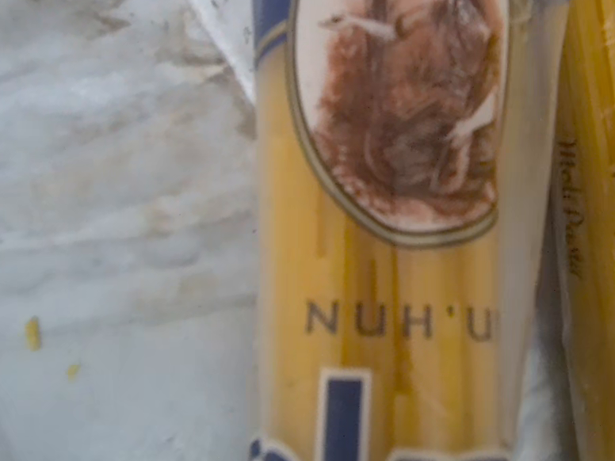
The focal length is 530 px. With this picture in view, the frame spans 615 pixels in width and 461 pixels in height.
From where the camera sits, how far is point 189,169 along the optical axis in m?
0.131

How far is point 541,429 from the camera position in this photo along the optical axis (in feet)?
0.409

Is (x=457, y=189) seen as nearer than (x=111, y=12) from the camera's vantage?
Yes

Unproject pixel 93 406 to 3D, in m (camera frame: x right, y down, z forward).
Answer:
(-0.045, 0.036, 0.129)

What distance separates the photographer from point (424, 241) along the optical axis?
0.063m

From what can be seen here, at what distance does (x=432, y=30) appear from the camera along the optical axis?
67 millimetres

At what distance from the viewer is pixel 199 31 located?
0.437ft

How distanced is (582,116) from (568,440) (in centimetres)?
7.3

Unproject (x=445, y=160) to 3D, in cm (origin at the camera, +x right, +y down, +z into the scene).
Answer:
(1.7, -0.8, 6.4)

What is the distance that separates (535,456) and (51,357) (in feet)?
0.369

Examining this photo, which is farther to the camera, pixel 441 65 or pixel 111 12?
pixel 111 12

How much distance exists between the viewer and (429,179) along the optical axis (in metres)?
0.064

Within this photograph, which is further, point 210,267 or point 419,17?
point 210,267

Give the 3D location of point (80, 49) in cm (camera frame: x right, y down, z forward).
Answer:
(-5.3, -4.1, 13.4)

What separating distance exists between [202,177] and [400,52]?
0.243 feet

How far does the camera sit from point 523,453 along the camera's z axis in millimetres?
125

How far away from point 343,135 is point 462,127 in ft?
0.050

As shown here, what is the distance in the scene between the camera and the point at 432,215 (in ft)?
0.207

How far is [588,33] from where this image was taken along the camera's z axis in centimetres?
10.2

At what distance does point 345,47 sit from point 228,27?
7.3 cm
